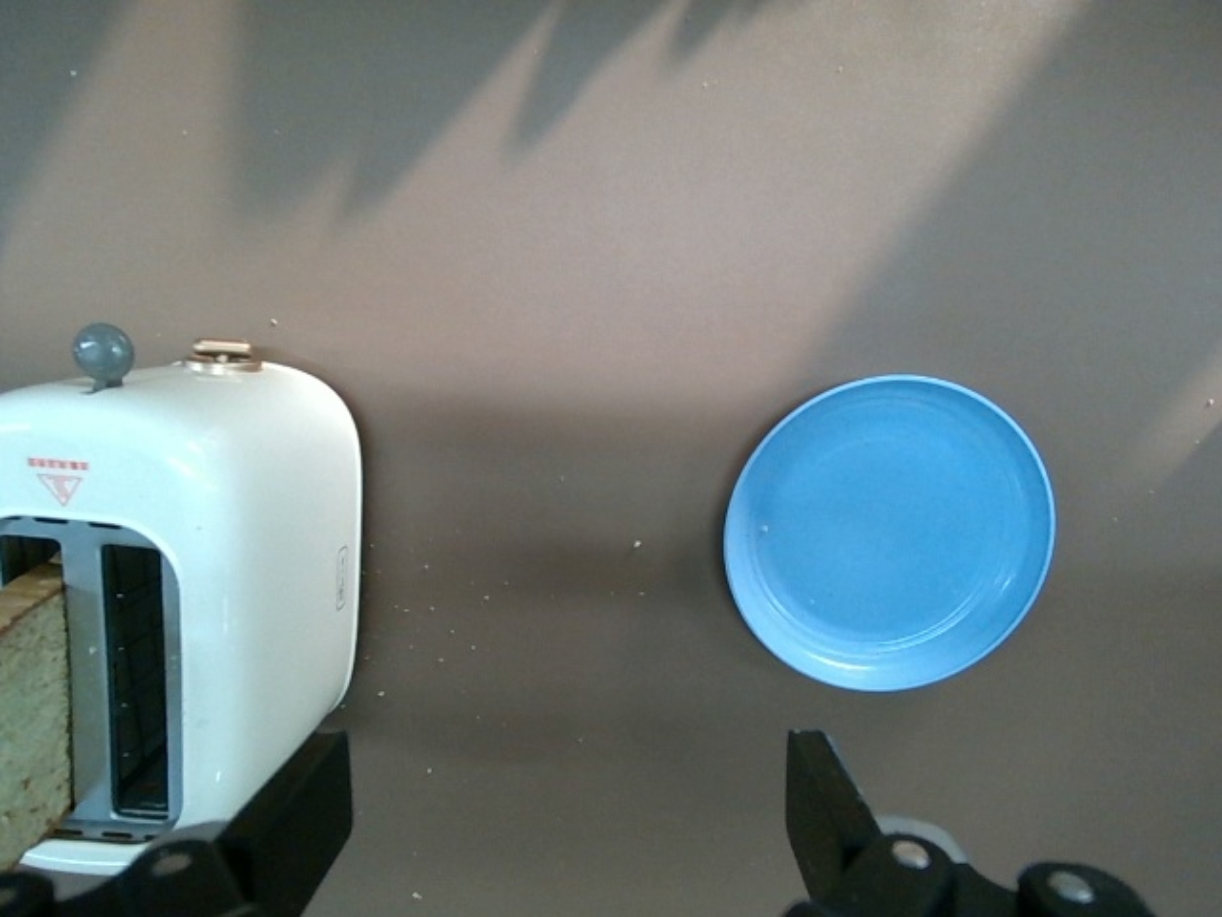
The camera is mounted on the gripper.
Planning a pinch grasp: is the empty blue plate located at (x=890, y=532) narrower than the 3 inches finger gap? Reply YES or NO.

NO

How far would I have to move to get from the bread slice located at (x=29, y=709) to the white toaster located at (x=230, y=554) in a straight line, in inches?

3.8 inches

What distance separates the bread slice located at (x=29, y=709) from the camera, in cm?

29.4 centimetres

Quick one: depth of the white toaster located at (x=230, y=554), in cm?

30.8 centimetres

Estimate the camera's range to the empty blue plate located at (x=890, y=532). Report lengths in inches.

18.3 inches

